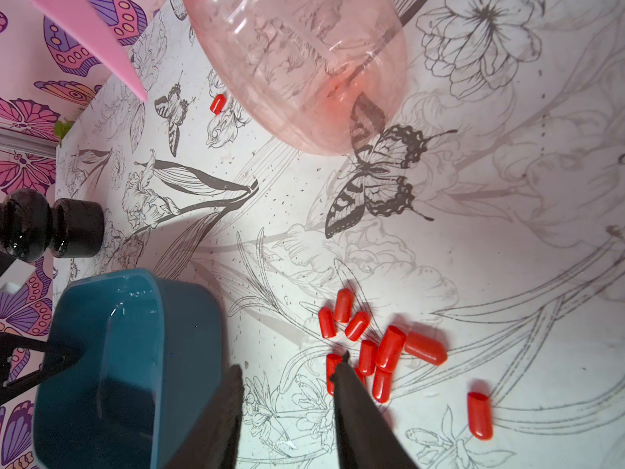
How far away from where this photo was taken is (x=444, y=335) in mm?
146

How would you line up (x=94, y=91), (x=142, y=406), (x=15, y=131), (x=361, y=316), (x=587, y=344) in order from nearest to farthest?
(x=587, y=344)
(x=361, y=316)
(x=142, y=406)
(x=94, y=91)
(x=15, y=131)

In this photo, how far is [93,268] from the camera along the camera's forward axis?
42.1 centimetres

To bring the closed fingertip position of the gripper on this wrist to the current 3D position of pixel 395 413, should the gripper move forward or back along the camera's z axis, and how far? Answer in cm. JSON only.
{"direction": "forward", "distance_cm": 6.1}

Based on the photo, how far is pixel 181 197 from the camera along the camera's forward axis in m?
0.283

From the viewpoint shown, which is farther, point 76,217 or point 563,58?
point 76,217

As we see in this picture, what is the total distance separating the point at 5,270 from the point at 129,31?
370 millimetres

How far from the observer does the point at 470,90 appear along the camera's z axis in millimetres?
145

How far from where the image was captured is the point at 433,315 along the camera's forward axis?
14.9cm

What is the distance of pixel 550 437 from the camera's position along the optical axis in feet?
0.408

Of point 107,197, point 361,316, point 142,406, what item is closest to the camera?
point 361,316

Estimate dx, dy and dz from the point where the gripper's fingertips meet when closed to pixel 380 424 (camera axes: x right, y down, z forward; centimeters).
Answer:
(2.5, -0.4, -2.6)

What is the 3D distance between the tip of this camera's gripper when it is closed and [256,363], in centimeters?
13.3

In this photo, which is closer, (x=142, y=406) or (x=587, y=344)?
(x=587, y=344)

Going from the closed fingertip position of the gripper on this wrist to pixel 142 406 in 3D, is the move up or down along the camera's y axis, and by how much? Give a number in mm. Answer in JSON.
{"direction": "down", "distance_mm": 119}

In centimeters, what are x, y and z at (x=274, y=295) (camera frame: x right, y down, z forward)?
(-3.1, 4.5, 20.7)

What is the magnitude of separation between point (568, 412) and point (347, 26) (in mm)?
174

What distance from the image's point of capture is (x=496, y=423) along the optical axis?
13.4cm

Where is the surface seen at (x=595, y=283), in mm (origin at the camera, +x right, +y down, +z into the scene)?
(115, 18, 119)

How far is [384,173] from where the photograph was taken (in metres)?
0.166

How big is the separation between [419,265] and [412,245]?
0.011 meters

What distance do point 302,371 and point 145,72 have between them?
41.2 cm

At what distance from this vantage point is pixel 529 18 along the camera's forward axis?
0.438 ft

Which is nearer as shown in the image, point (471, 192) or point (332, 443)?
point (471, 192)

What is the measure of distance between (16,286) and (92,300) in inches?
2.74

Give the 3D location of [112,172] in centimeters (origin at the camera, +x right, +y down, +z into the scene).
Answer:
(-32.1, -9.3, 39.3)
